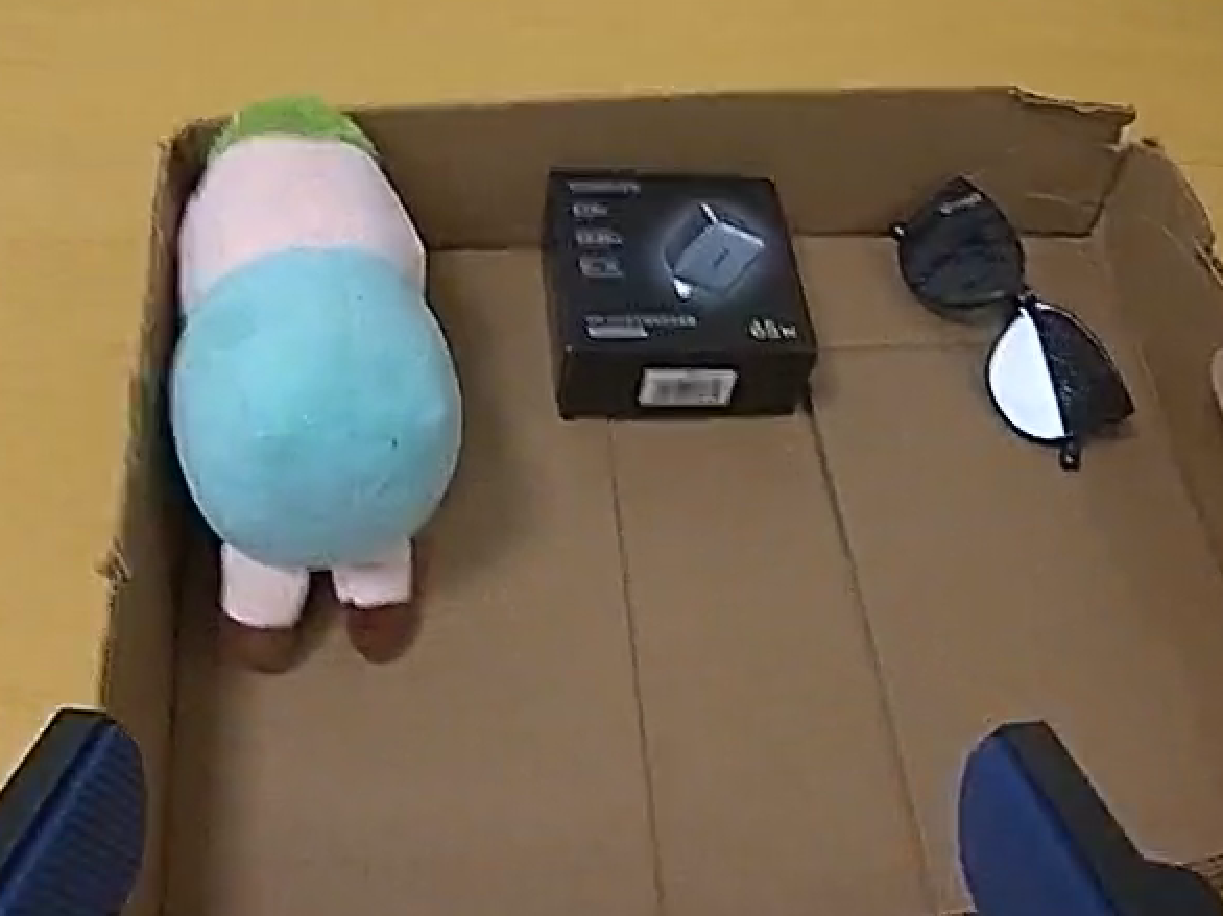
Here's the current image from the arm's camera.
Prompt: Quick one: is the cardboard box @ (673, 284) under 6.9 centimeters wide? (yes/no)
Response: no

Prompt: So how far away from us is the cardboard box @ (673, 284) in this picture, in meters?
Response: 0.501

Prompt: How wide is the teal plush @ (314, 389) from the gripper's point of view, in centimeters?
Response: 9.2

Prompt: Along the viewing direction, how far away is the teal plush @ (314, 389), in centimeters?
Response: 38.4

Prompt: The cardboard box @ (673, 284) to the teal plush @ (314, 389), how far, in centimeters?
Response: 17.2

